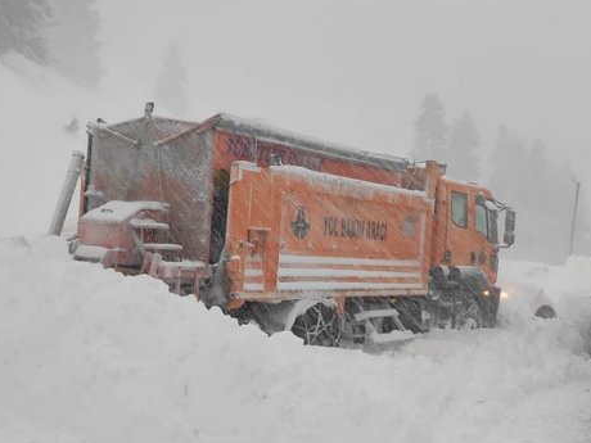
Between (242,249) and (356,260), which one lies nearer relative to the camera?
(242,249)

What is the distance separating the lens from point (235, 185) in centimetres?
805

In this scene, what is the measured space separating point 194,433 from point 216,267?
389 cm

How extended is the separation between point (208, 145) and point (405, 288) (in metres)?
4.06

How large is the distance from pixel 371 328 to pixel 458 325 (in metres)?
2.51

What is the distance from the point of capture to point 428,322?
11.2m

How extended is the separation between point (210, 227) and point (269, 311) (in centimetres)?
133

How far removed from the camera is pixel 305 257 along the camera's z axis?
351 inches

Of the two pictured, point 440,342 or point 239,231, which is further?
point 440,342

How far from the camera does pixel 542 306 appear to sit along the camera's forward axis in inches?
573

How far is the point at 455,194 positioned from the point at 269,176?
185 inches

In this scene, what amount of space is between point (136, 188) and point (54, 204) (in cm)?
1598

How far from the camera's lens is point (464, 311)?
1174 cm

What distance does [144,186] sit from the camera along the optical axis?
9.50m

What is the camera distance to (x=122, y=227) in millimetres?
8573

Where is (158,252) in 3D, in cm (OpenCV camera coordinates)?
(-166, 38, 849)

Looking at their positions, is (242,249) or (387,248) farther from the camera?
(387,248)

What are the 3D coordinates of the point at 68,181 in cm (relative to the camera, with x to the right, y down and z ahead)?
(-326, -58, 1026)

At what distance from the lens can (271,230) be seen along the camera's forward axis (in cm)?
839

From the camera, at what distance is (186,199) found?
8.88m

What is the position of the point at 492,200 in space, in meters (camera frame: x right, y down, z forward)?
(3.80, -0.40, 12.39)
